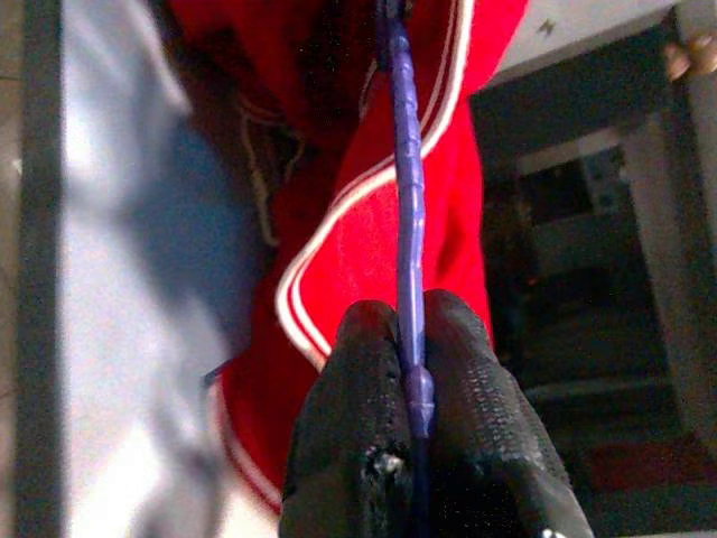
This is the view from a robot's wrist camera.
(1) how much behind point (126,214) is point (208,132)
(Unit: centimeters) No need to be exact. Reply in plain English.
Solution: The difference in camera distance, point (208,132) minus point (126,214), is 5 cm.
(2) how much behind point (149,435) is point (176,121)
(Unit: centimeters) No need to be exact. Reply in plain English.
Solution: The difference in camera distance, point (176,121) minus point (149,435), is 4 cm.
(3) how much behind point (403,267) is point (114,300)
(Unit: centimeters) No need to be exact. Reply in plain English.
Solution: The difference in camera distance, point (114,300) minus point (403,267), is 5 cm.
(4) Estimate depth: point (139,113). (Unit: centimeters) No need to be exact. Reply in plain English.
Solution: In camera coordinates, point (139,113) has a depth of 16 cm.
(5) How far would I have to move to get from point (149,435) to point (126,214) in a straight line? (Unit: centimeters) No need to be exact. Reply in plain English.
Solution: Point (126,214) lies at a distance from point (149,435) of about 7 cm.
